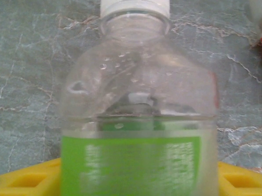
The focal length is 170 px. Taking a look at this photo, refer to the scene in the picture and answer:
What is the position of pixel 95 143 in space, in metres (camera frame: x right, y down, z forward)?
(-0.011, 0.014, 0.052)

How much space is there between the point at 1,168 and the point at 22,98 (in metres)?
0.040

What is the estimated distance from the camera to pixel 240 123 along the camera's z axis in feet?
0.378

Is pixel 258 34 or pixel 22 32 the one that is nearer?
pixel 22 32

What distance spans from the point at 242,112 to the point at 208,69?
0.038 metres

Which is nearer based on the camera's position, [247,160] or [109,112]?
[109,112]

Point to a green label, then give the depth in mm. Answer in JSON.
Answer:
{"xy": [138, 139], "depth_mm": 52}

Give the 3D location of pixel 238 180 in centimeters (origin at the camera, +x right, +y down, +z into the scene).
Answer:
(4.4, 3.4, 7.0)

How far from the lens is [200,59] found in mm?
116

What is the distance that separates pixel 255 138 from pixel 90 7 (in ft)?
0.459

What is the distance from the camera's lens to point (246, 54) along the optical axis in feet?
0.398

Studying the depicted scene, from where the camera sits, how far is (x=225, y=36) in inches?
4.76

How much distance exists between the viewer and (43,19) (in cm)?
10.7

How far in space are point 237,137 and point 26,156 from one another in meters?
0.132

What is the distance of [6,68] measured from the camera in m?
0.101

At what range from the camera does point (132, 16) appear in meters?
0.081

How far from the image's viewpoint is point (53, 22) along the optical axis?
107 millimetres

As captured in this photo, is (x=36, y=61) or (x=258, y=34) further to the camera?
(x=258, y=34)
